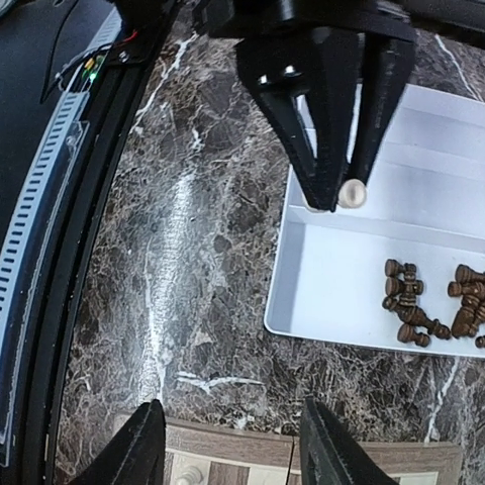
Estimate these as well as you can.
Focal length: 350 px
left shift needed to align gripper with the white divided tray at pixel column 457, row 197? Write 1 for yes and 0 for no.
0
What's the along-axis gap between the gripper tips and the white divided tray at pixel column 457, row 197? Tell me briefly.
Around 0.222m to go.
